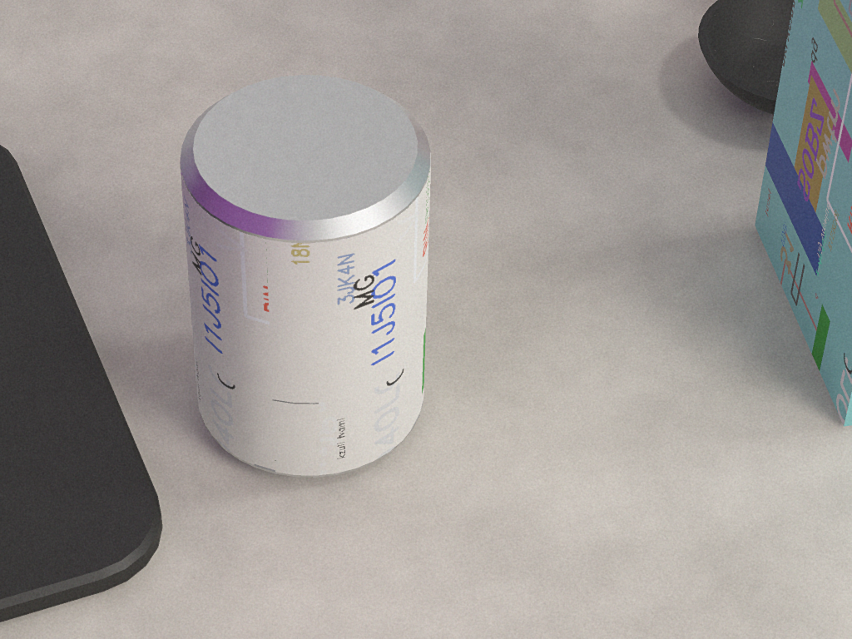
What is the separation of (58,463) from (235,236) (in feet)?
0.36

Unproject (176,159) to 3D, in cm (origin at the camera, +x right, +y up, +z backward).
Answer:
(-9.2, 5.9, -81.0)

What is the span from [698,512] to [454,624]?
0.09 m

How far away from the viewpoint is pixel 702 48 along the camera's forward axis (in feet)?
2.72

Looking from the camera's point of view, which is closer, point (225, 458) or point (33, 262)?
point (225, 458)

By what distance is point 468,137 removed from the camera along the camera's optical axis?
823 mm

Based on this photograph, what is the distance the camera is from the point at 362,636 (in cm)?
65.8

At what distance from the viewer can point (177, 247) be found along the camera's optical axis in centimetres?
77.7

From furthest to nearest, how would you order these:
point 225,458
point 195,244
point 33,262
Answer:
point 33,262, point 225,458, point 195,244

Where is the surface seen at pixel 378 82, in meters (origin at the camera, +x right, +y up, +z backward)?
(-0.018, 0.091, -0.845)

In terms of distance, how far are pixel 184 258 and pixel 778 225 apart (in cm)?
20.7

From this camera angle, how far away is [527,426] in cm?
72.0

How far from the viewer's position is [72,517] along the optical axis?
67.5 cm

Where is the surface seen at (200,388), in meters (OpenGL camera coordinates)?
(-0.072, -0.022, -0.703)

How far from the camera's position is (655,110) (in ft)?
2.75

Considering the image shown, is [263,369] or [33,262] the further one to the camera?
[33,262]

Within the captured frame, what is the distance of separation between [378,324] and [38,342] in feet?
0.44

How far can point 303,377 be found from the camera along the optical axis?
2.181 feet

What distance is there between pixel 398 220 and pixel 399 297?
0.03m

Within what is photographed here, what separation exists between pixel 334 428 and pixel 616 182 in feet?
0.59

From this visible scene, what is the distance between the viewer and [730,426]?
28.43 inches

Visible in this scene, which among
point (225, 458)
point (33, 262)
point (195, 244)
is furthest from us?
point (33, 262)
